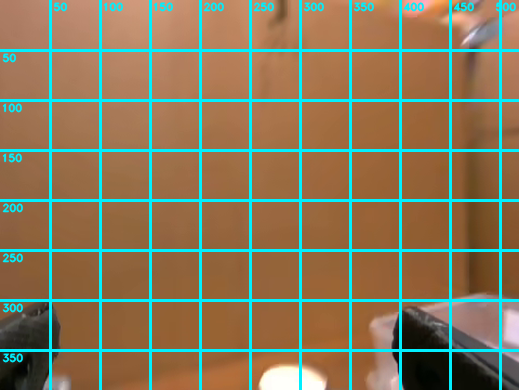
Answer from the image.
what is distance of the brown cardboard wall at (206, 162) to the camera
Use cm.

66.2 cm

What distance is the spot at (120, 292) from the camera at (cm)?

59.3 cm

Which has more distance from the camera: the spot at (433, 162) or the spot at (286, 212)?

The spot at (433, 162)

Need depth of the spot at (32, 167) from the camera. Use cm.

52.7 cm

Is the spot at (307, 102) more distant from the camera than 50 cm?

Yes

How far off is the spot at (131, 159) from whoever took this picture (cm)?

59.7 cm

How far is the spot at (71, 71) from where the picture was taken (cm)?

55.0 cm

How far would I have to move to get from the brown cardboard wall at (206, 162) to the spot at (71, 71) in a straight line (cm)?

27.6 cm

